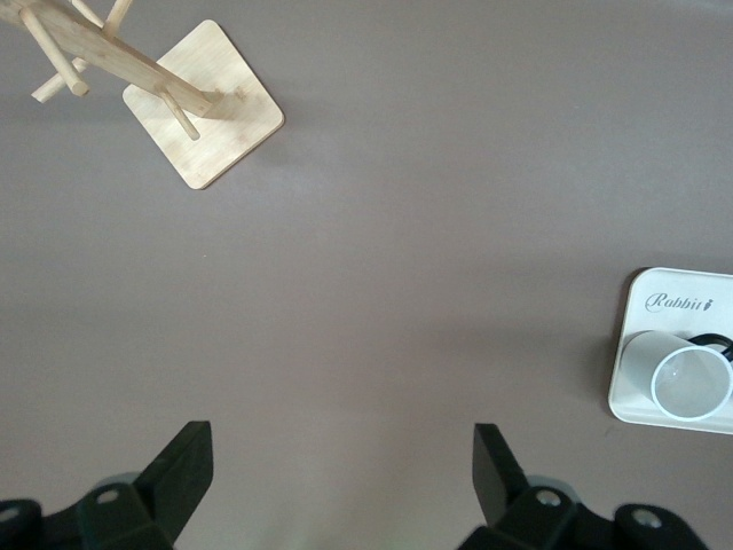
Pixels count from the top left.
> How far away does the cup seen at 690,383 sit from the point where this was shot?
around 23.0 inches
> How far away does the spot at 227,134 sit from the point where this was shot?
around 23.1 inches
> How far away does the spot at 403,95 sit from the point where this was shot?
around 22.7 inches
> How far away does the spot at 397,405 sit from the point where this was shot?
around 25.2 inches
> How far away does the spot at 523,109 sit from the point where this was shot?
around 22.5 inches
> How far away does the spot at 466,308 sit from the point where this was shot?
around 24.2 inches
